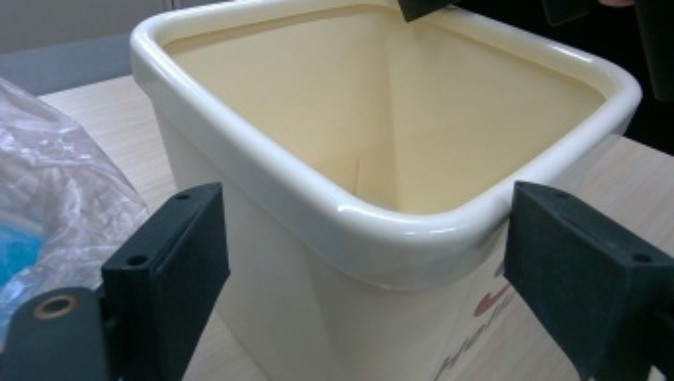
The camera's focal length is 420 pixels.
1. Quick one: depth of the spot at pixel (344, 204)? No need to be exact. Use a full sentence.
In this image, the depth of the spot at pixel (344, 204) is roughly 9 centimeters.
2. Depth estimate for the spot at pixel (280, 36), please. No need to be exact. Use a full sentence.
The estimated depth of the spot at pixel (280, 36) from the camera is 22 centimeters.
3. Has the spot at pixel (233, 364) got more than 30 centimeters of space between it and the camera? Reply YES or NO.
NO.
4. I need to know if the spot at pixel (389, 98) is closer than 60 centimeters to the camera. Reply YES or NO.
YES.
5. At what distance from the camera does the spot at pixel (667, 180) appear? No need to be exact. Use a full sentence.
The spot at pixel (667, 180) sits 37 centimeters from the camera.
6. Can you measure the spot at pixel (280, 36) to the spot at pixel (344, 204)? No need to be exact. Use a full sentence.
The estimated distance from the spot at pixel (344, 204) to the spot at pixel (280, 36) is 16 centimeters.
